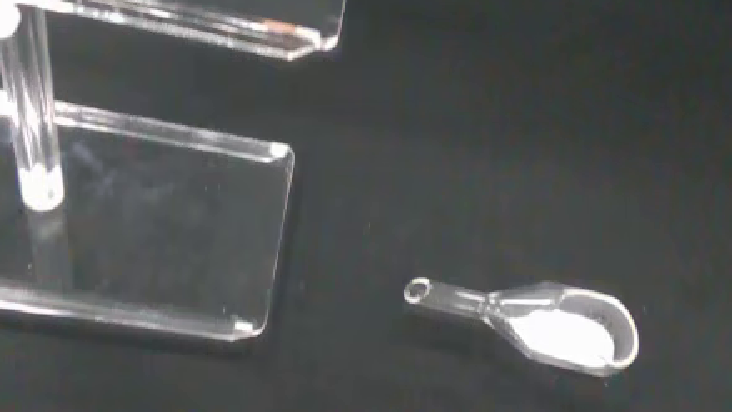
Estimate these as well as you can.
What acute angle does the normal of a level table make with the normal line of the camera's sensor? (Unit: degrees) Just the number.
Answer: 32
